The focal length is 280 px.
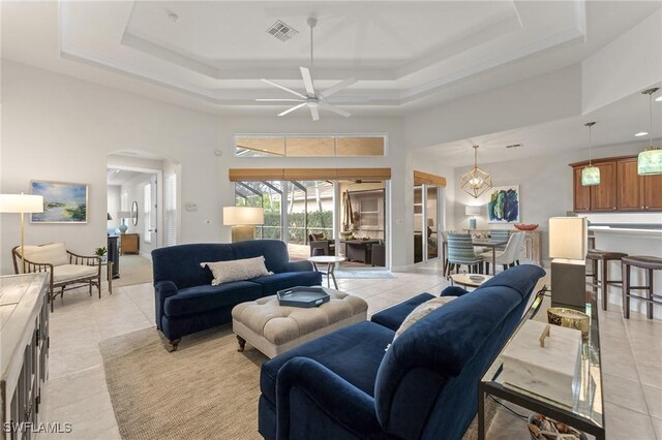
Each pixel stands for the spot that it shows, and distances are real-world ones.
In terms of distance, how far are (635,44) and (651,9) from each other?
38 centimetres

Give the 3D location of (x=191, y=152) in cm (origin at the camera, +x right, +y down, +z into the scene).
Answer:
(-292, -142, 591)

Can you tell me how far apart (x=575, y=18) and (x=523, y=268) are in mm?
3677

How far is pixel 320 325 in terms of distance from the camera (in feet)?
7.70

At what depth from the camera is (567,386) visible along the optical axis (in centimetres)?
99

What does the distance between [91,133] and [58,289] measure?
2.60 meters

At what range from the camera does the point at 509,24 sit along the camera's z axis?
12.2 ft

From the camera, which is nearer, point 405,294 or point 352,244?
point 405,294

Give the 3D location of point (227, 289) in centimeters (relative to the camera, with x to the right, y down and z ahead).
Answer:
(-111, 75, 302)

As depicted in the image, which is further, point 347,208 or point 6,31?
point 347,208

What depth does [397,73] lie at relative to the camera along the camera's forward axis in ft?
16.4

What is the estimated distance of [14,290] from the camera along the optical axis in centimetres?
170

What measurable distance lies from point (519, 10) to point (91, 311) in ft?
21.6

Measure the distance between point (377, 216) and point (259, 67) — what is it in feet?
14.5

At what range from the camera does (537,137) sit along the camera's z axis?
557 cm

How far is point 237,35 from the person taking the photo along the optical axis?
397cm

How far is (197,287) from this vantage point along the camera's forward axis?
3113 mm

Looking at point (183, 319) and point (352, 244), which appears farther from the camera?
point (352, 244)

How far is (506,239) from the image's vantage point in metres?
6.10

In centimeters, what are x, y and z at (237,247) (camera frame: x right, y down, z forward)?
(-126, 37, 379)

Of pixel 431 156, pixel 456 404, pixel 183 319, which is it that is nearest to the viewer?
pixel 456 404

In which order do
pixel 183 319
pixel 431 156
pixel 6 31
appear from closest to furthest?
1. pixel 183 319
2. pixel 6 31
3. pixel 431 156

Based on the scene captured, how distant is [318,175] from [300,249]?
6.25ft
